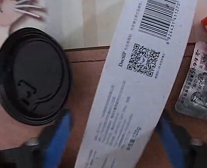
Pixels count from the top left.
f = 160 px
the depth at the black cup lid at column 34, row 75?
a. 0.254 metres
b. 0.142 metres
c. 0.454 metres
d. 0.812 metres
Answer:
b
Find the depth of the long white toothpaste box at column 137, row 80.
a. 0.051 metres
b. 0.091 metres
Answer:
b
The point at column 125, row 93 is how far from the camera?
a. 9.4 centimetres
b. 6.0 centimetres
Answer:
a
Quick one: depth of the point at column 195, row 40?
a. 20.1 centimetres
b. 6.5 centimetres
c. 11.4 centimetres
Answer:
c
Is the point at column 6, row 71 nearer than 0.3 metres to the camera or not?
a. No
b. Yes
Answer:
b
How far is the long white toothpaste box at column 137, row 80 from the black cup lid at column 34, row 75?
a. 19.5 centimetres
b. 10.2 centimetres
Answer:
b
